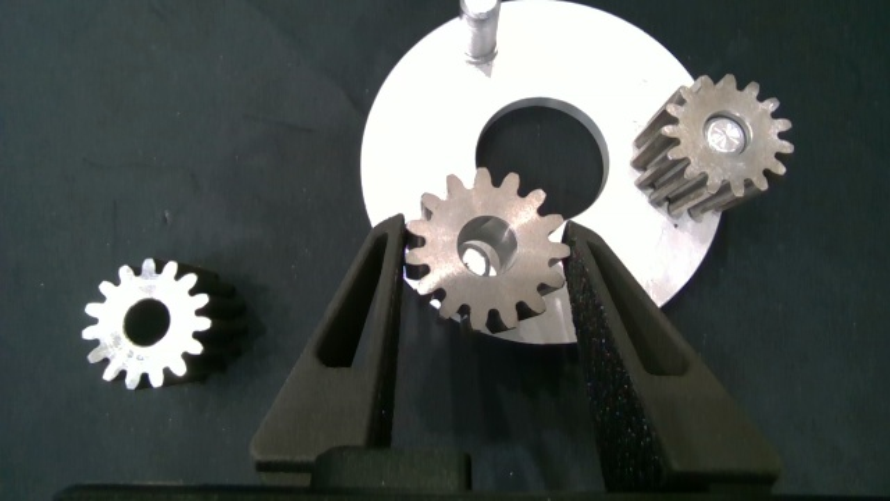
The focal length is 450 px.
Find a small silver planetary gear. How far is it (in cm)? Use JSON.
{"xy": [171, 306], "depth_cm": 14.7}
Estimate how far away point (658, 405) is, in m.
0.072
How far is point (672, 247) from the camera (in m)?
0.167
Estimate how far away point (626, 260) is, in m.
0.166
